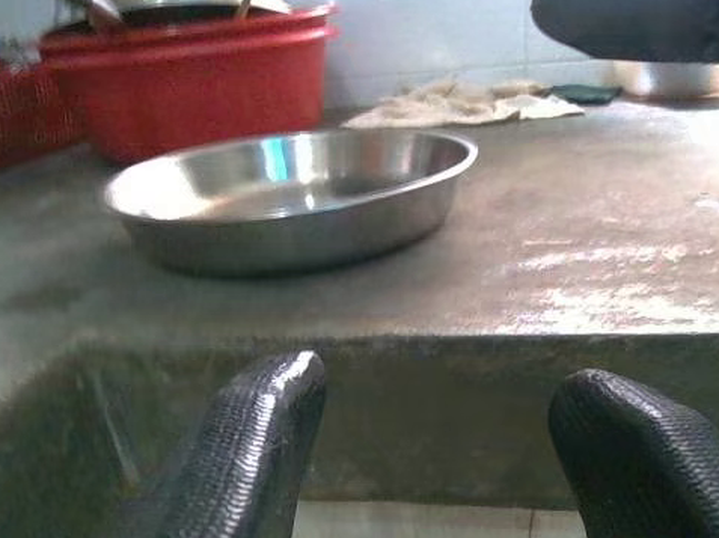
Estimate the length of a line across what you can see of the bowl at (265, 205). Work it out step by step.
Actual size ≈ 14.3 cm
Edge pixels: (122, 221), (454, 185)
Size in pixels = √((454 − 122)² + (221 − 185)²) = 334 px
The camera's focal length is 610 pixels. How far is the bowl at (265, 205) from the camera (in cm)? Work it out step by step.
Distance = focal length × actual size / size in pixels = 610 × 14.3 / 334 = 26.1 cm
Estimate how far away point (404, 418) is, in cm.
21.7
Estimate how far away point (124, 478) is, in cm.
24.9
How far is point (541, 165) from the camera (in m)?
0.391
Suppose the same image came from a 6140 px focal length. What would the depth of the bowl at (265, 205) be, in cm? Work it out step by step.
Distance = focal length × actual size / size in pixels = 6140 × 14.3 / 334 = 262.9 cm
